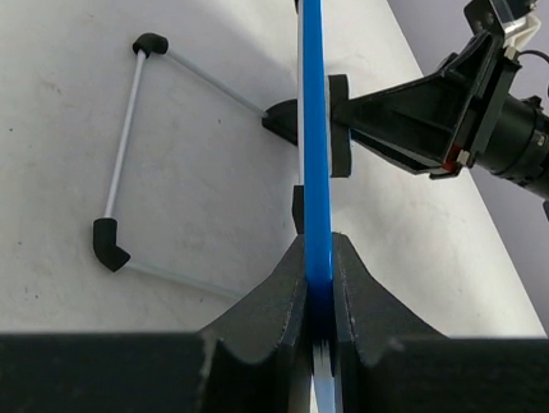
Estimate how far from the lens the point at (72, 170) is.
~0.247 m
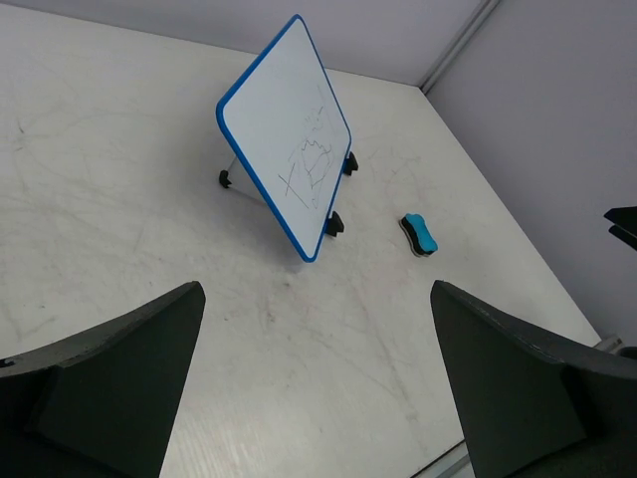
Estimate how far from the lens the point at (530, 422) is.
~0.081 m
